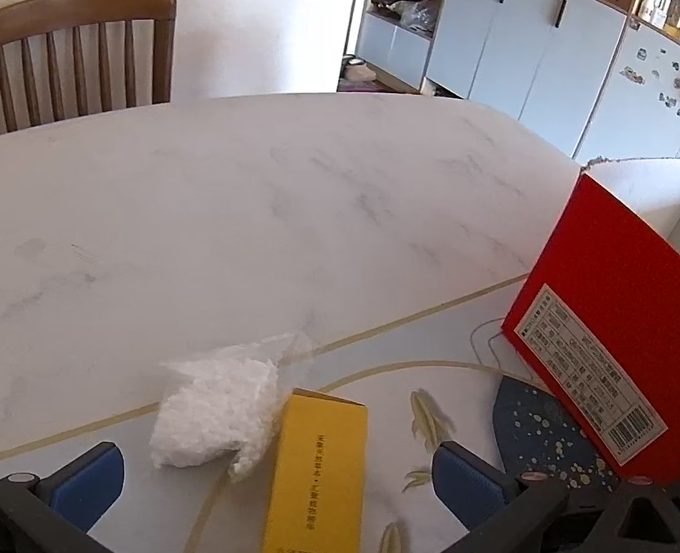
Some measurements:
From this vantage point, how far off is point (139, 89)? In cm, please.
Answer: 93.5
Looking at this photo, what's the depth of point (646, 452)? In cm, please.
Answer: 19.6
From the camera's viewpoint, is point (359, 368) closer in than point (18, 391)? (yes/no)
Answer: No
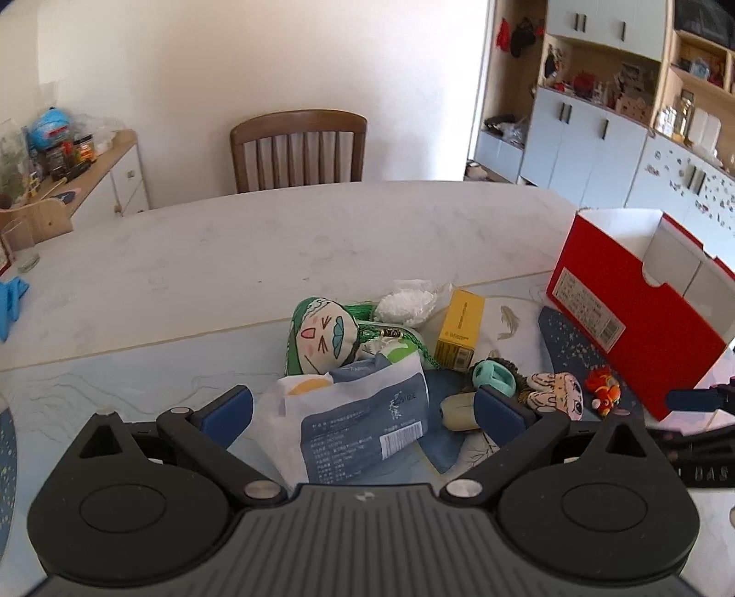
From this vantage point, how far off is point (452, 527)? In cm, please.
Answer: 4.8
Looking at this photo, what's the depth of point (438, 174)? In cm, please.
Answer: 137.9
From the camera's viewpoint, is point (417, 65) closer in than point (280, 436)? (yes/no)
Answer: No
